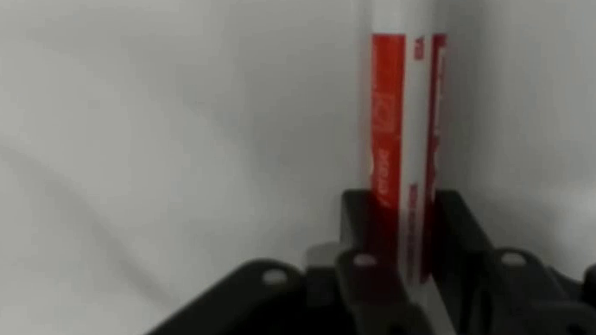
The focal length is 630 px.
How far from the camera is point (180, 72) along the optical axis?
164 millimetres

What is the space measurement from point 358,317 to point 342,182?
73 mm

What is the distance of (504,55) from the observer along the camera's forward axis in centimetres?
16.4

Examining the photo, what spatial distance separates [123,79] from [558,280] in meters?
0.11

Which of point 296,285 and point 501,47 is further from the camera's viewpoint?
point 501,47

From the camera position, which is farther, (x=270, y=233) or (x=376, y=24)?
(x=270, y=233)

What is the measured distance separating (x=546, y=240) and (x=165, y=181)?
0.347 ft

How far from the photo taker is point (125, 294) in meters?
0.18

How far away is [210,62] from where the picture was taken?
16.3cm

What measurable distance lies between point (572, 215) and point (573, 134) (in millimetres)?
23

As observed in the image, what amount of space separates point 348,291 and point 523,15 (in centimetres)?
9.0

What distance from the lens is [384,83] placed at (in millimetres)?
149

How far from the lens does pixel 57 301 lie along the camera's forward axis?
0.18 m

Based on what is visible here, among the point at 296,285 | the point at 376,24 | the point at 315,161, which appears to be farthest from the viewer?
the point at 315,161

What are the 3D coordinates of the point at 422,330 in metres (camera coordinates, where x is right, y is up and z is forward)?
(0.019, -0.025, 0.098)

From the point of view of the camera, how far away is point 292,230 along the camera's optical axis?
0.576 ft

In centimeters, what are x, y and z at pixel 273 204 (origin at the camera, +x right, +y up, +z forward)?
(-0.7, -1.0, 17.4)

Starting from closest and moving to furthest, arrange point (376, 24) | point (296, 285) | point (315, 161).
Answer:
point (296, 285) → point (376, 24) → point (315, 161)

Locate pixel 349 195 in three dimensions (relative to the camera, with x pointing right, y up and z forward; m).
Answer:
(0.013, -0.007, 0.164)

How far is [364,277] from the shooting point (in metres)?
0.12

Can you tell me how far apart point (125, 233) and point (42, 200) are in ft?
0.08

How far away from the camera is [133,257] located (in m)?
0.18

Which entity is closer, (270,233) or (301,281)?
(301,281)
